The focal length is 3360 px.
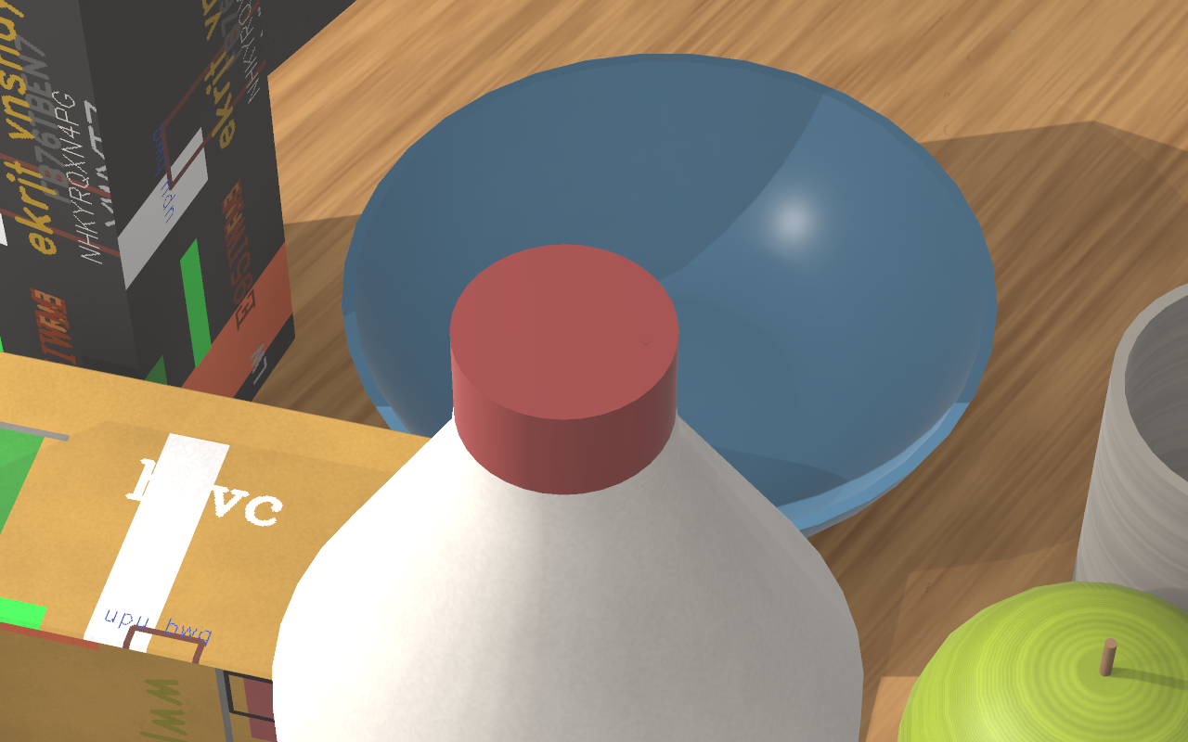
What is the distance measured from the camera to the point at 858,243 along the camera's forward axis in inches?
32.93

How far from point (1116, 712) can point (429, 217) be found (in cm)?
23.1

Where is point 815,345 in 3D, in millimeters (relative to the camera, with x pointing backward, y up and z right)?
(-836, 6, 55)

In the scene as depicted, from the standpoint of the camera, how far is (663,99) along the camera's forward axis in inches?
33.31

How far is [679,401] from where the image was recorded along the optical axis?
82.6 cm

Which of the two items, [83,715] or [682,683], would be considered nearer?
[682,683]

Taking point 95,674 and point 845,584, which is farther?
point 845,584

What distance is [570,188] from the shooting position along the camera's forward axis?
0.849 meters

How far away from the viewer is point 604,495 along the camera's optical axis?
1.456 feet

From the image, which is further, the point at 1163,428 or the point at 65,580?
the point at 1163,428

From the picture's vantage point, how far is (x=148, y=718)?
715mm

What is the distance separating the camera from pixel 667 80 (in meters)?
0.844

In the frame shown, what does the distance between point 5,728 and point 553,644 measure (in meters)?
0.307

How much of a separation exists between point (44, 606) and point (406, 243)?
15.9 cm

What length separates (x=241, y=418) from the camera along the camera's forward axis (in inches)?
28.87

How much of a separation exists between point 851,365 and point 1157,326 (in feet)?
0.329

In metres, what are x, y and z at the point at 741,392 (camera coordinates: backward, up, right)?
(-0.828, -0.005, 0.036)
